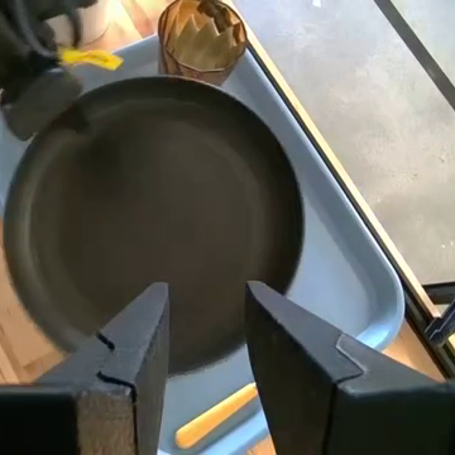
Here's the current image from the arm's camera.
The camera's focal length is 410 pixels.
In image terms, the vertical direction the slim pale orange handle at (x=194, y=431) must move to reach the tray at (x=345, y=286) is up.
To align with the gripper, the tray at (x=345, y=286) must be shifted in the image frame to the left.
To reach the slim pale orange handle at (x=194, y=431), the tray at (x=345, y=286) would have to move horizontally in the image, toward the left.
